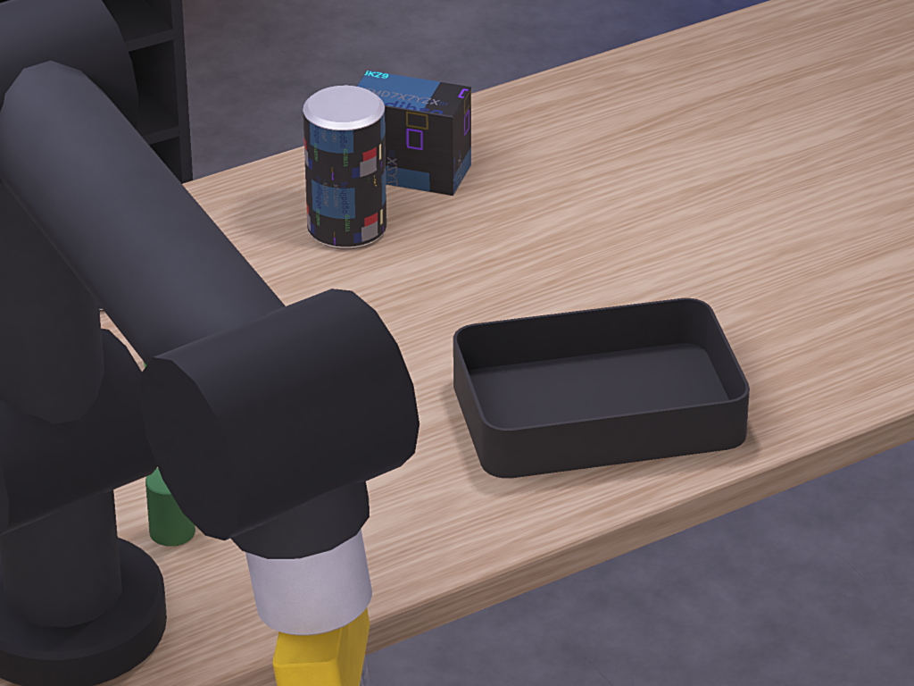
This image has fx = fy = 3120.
distance the box at pixel 424,131 to the can at pixel 344,166 (meters)	0.1
depth of the surface at 433,478 (meters)	2.3
camera-to-box at pixel 424,131 distance (meters)	2.6
greater camera distance (the surface at 655,558, the can at pixel 344,166)	surface at 655,558
the tray at pixel 599,388 z distance from camera (meters)	2.4
sensor-to-cylinder at pixel 165,514 distance (meters)	2.2
